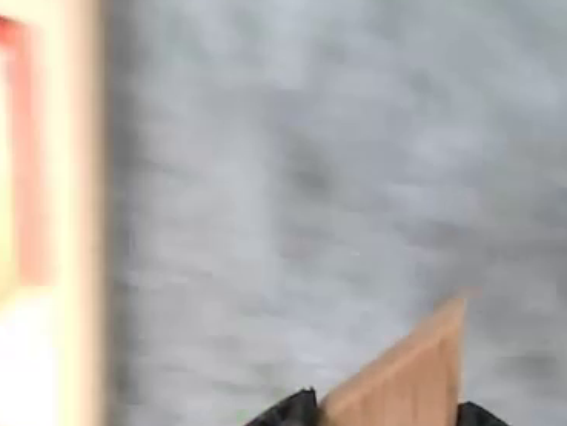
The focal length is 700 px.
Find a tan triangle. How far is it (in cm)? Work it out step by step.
Position in the image: (369, 419)
Edge pixels: (321, 406), (456, 419)
Apparent size = sqrt((456 - 321)^2 + (419 - 406)^2) = 136 px
Physical size: about 2.3 cm
Distance = focal length * physical size / apparent size = 700 * 2.3 / 136 = 11.8 cm
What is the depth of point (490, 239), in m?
0.138
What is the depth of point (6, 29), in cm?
11.3
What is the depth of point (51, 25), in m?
0.112
